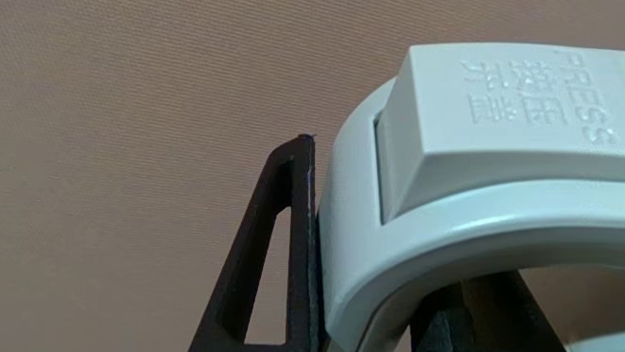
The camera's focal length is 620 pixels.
Question: In this picture, how far from the camera is point (x=343, y=24)?
Answer: 267mm.

Question: How far off is point (x=295, y=80) from whoever took this picture?
Answer: 273mm.

Question: Distance between point (x=343, y=24) and point (x=145, y=297) please
Answer: 164mm.

Question: What's the range from the camera to point (x=140, y=168)?
Answer: 272mm.

Question: What is the distance between the camera and point (x=145, y=297)?
Answer: 307mm.

Question: What distance separates point (x=127, y=250) from the camera?
Answer: 291mm.

Question: Guess how far point (x=21, y=231) is from the lens.
Answer: 271mm.

